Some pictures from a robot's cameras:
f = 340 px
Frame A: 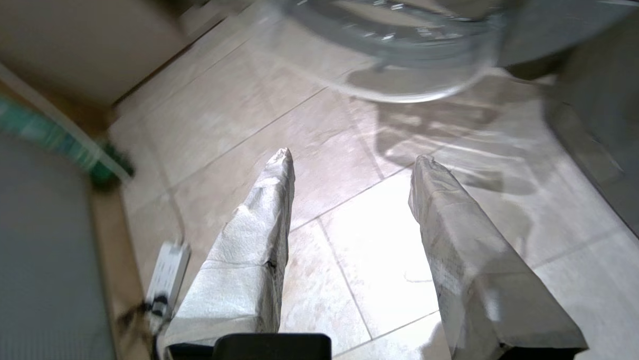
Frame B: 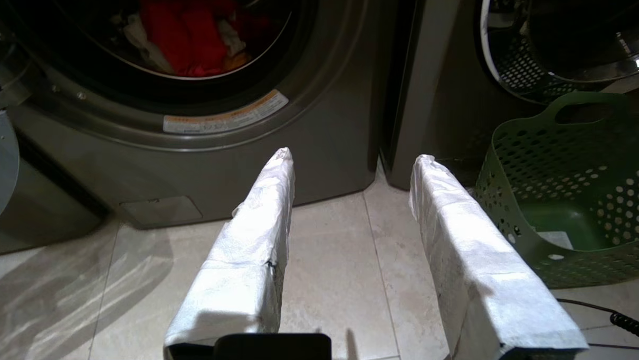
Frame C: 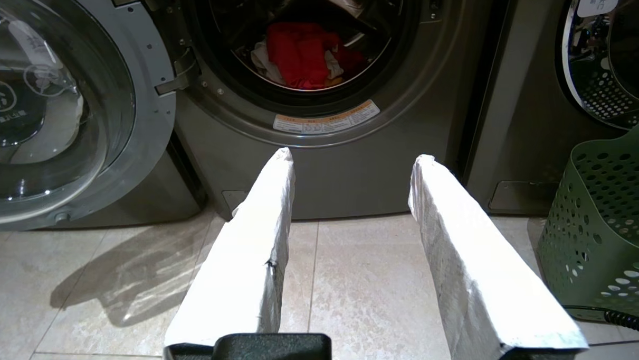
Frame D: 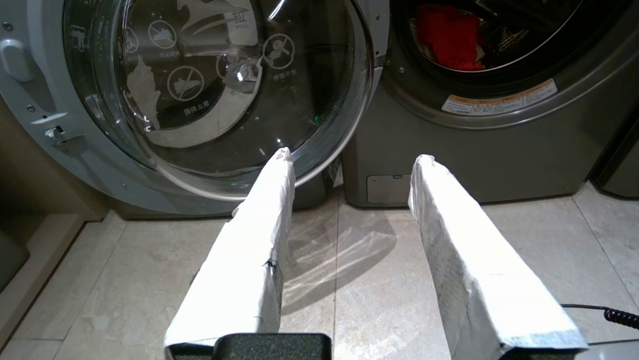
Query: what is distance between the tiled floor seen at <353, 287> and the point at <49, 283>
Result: Approx. 84.8cm
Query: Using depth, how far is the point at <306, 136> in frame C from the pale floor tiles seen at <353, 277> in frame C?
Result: Approx. 37.0cm
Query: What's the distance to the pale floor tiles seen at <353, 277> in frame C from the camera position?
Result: Approx. 85.9cm
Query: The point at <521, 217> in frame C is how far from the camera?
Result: Approx. 92.2cm
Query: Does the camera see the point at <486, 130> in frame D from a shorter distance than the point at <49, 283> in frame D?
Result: Yes
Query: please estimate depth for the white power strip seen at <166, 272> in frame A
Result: Approx. 103.2cm
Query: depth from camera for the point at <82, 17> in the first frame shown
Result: Approx. 100.8cm
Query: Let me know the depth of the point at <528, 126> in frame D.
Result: Approx. 76.5cm
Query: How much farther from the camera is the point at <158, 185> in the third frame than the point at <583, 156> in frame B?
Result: 21.1cm
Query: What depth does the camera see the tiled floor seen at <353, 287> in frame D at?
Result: Approx. 83.9cm
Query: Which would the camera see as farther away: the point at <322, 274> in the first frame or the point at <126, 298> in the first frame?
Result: The point at <126, 298> in the first frame
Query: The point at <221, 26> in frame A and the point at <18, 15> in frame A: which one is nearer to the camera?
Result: The point at <18, 15> in frame A
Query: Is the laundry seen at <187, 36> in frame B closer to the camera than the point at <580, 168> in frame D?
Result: Yes
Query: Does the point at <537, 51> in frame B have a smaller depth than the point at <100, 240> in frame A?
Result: Yes
